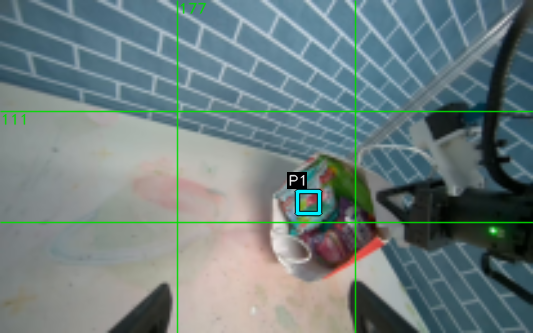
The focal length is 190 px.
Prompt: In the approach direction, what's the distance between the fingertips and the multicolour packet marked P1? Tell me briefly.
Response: 22.6 cm ahead.

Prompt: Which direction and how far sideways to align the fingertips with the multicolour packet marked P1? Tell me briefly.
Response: Estimate: 9.3 cm to the right.

